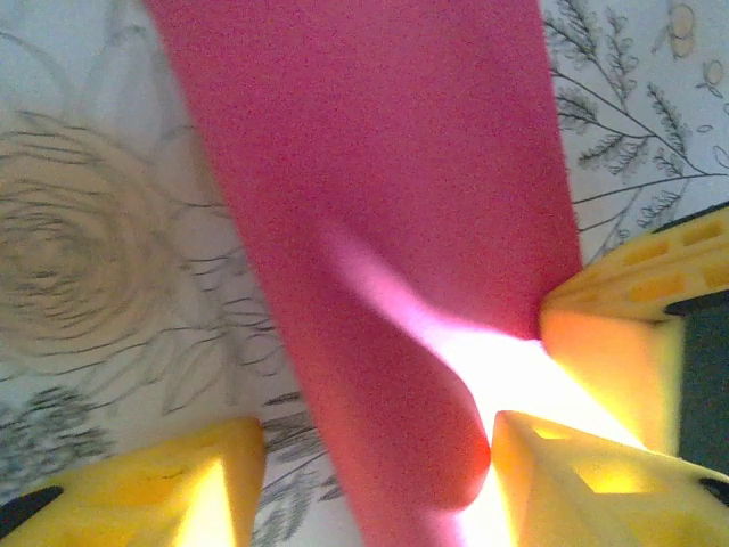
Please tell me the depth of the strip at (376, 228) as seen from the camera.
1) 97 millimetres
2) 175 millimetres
1)

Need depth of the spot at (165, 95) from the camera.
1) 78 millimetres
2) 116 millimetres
1)

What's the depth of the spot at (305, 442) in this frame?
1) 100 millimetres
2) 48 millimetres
1)

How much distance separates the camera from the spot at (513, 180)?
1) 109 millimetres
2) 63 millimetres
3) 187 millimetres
1)

